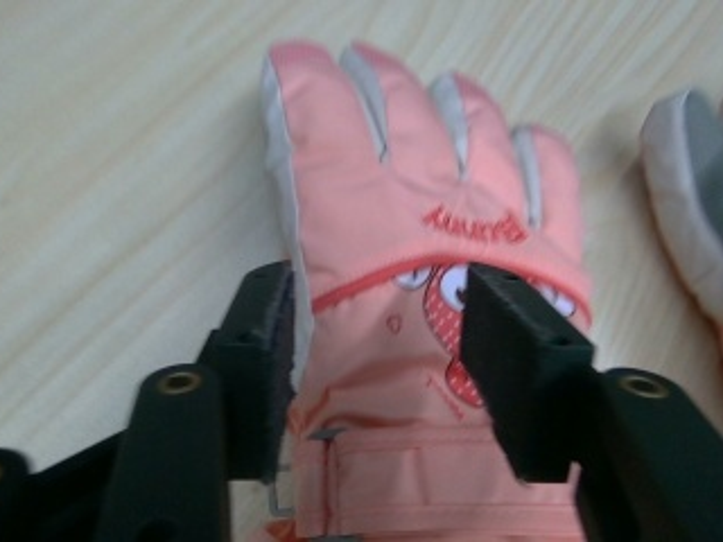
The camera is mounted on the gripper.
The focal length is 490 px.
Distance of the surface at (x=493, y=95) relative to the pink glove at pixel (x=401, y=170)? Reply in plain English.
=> The distance separating the pink glove at pixel (x=401, y=170) and the surface at (x=493, y=95) is roughly 8.4 centimeters.
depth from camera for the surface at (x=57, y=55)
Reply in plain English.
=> The camera is separated from the surface at (x=57, y=55) by 20.1 centimeters.
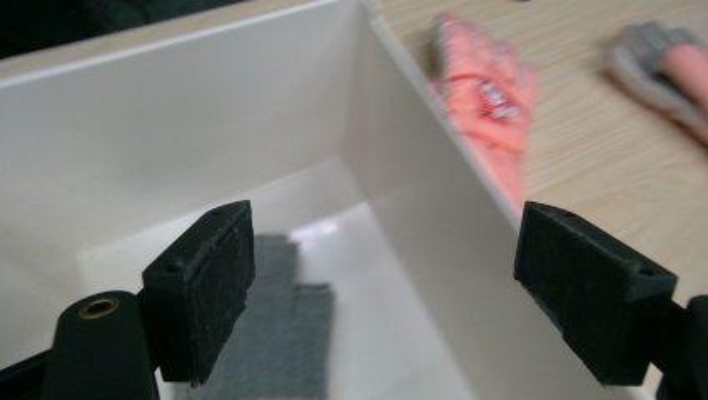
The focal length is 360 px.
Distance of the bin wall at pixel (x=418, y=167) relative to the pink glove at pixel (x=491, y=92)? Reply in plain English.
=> The distance separating the pink glove at pixel (x=491, y=92) and the bin wall at pixel (x=418, y=167) is roughly 15.0 centimeters.
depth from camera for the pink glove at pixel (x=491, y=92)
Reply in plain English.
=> The camera is separated from the pink glove at pixel (x=491, y=92) by 30.2 centimeters.
